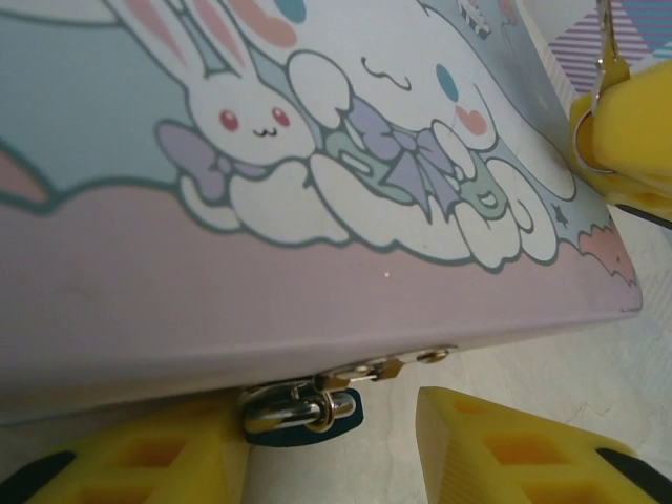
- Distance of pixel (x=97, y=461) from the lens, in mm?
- Roughly 61 mm from the viewpoint.
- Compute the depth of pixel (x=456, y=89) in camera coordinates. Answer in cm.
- I'd estimate 7.8 cm.
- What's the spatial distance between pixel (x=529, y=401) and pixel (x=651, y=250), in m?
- 0.356 m or so.
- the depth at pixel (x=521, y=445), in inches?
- Estimated at 2.8 in.
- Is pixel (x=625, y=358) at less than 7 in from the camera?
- no
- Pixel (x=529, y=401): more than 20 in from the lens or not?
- no
